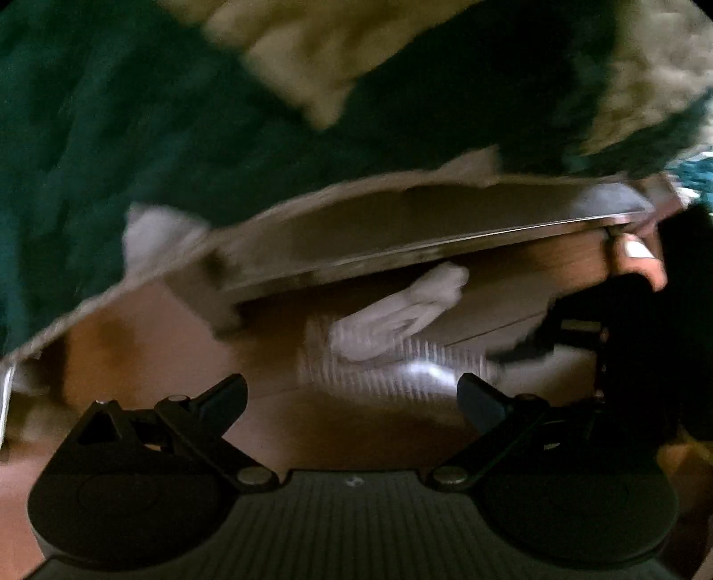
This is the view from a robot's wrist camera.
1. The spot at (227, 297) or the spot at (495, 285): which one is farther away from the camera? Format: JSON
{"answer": "spot at (495, 285)"}
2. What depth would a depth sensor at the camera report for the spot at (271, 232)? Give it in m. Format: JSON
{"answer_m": 0.269}
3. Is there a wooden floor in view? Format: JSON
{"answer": true}
